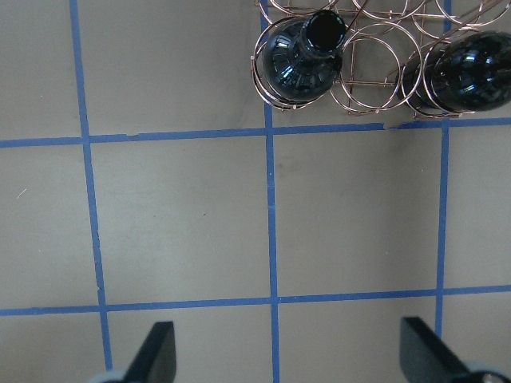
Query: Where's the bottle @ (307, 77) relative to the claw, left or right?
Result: Right.
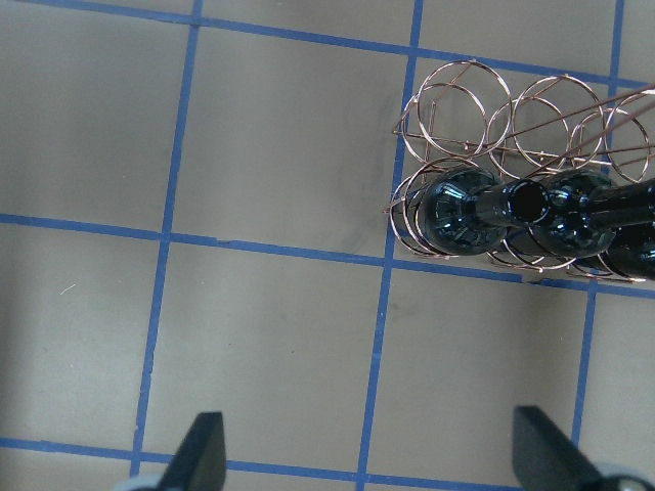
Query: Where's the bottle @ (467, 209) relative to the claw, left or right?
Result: Right.
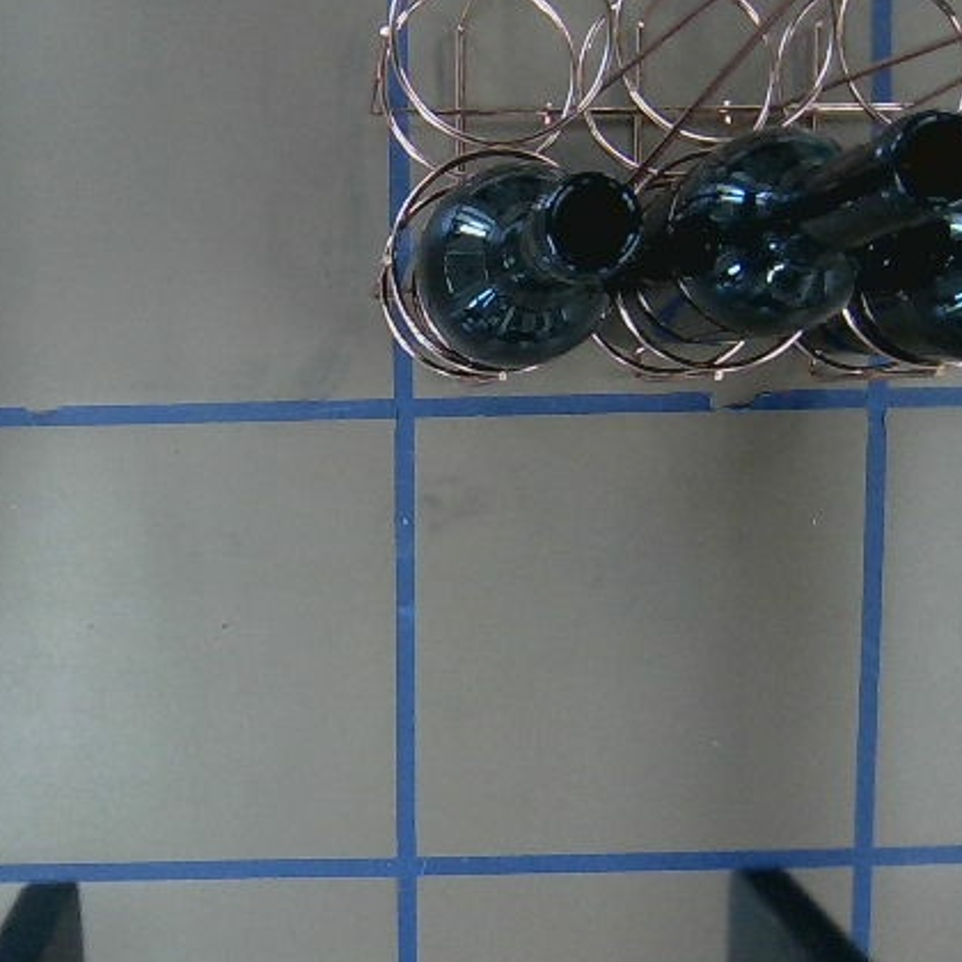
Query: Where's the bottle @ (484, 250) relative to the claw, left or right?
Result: Right.
